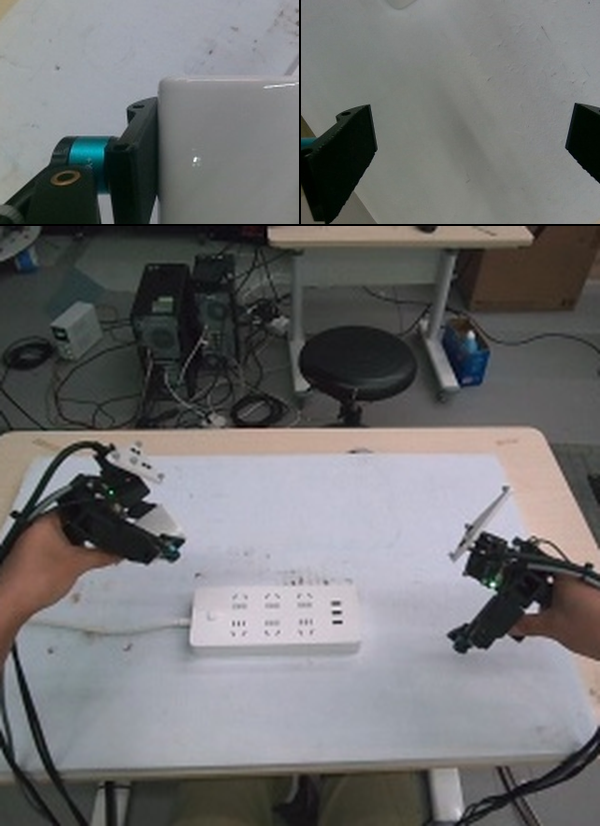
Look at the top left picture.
> The spot at pixel column 61, row 64 vs the spot at pixel column 77, row 198: is the first one nearer the camera?
nope
> Estimate depth: the spot at pixel column 26, row 117. Answer in millimetres.
314
> distance camera the white square plug adapter @ column 243, row 165
Answer in millimetres.
84
> When you look at this picture and think about how far things are from the camera, which would you say is nearer, the spot at pixel column 148, row 88 or the spot at pixel column 78, row 175?
spot at pixel column 78, row 175
> What is the distance between the camera and the spot at pixel column 145, row 142 in millimetres?
83
